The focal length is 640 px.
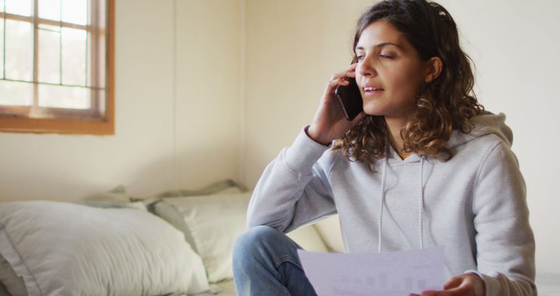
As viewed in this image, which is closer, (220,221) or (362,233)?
(362,233)

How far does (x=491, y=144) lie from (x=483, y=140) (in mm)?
24

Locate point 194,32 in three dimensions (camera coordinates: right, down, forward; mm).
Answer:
(-401, -543, 3040)

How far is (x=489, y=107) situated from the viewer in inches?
101

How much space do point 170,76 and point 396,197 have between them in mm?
1819

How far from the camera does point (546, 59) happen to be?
242 cm

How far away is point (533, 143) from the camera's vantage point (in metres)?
2.47

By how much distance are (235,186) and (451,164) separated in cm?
201

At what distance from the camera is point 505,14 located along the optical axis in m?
2.51

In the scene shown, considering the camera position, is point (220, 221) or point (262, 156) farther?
point (262, 156)

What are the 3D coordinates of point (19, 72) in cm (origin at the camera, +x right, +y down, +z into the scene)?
(-94, -27, 233)

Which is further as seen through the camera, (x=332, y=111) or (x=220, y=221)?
(x=220, y=221)

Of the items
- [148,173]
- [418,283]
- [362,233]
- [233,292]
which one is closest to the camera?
[418,283]

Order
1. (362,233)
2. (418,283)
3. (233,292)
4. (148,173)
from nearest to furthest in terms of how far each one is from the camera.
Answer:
(418,283) → (362,233) → (233,292) → (148,173)

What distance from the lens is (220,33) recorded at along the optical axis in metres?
3.20

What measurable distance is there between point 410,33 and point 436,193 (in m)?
0.32

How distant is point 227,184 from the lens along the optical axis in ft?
10.2

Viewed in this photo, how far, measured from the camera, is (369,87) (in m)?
1.32

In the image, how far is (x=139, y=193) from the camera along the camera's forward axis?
2.75m

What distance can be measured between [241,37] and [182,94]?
0.53 m

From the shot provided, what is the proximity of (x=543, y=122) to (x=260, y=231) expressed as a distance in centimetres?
155

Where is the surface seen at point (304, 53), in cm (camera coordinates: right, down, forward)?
(12, -45, 308)

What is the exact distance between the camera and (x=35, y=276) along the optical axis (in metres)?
1.91
